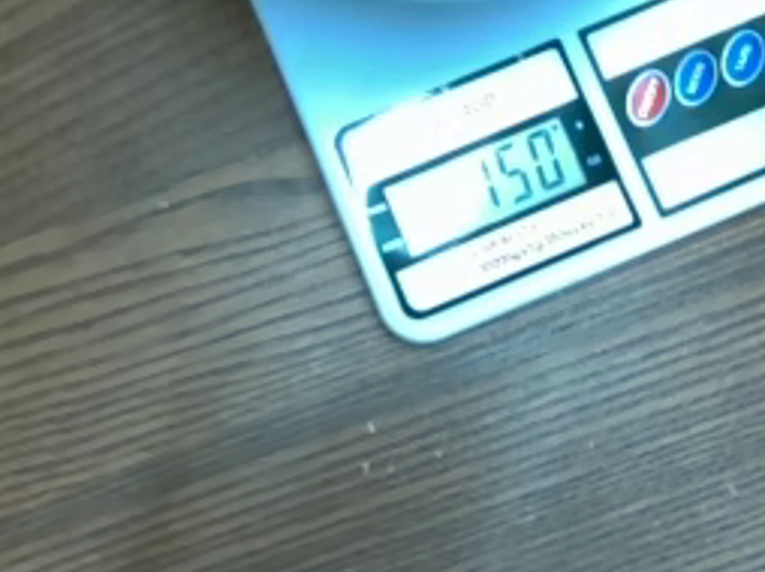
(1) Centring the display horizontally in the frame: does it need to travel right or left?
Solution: Left.
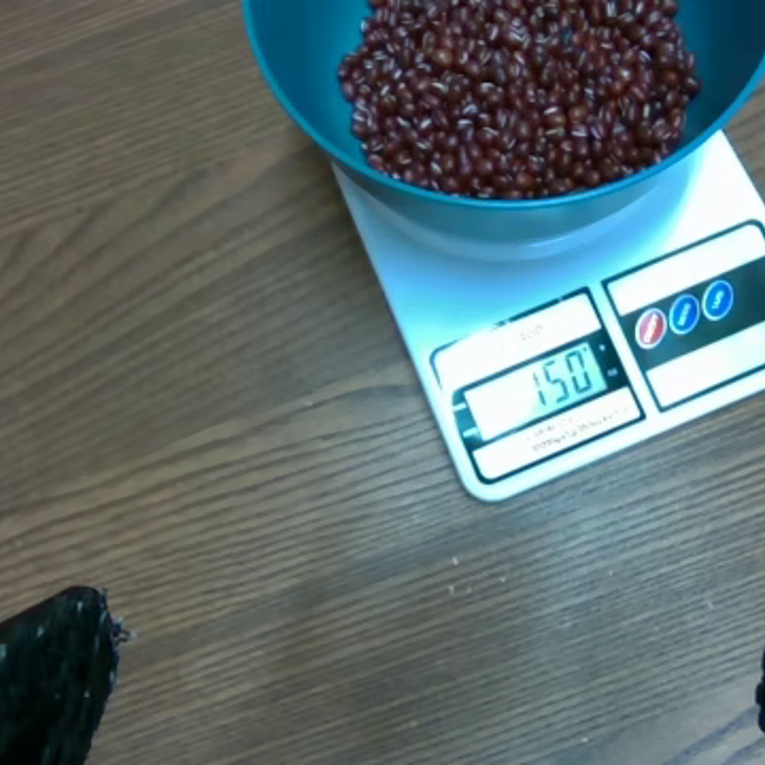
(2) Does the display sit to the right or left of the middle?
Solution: Right.
